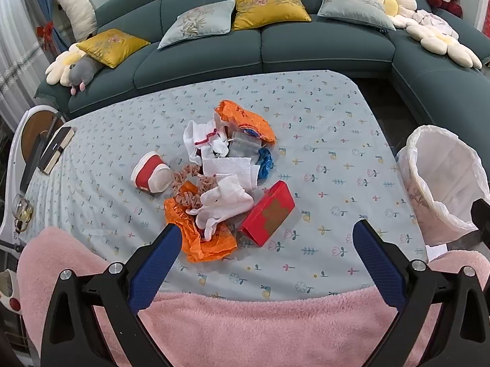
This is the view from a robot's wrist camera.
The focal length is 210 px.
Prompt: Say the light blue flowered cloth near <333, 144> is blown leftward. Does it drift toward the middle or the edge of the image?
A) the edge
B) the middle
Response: B)

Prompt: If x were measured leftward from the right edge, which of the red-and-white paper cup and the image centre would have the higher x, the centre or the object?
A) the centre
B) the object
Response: B)

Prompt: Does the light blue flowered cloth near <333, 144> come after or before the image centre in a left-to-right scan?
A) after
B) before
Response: A)

